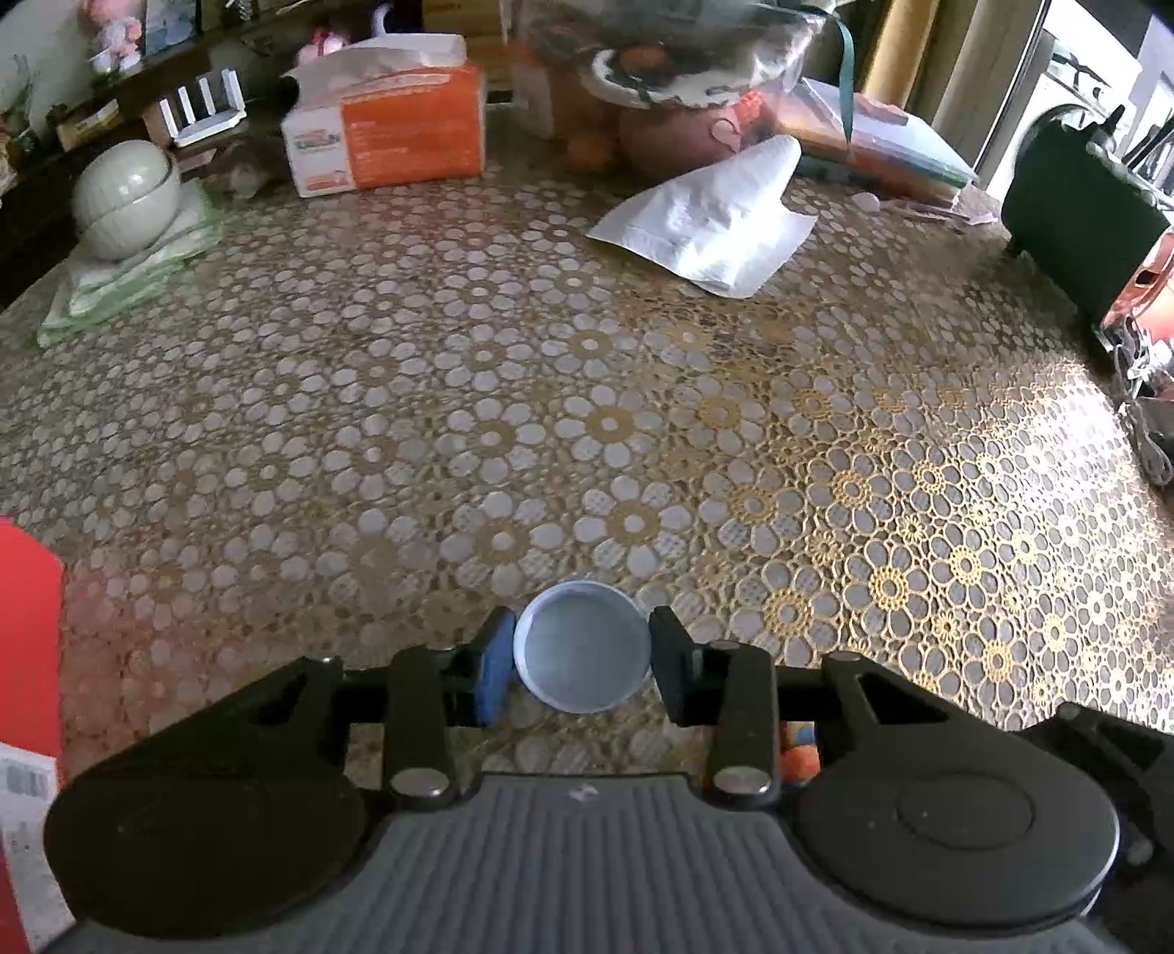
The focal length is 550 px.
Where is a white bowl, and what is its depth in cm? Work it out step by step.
Pixel: (580, 641)
Edge pixels: (582, 580), (582, 713)
Span in the image = 713 − 580 = 133 px
True span ≈ 3.7 cm
Depth = focal length × true span / span in the image = 550 × 3.7 / 133 = 15.3 cm
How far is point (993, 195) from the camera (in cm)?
103.4
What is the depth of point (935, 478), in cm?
22.3
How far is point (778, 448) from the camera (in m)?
0.225
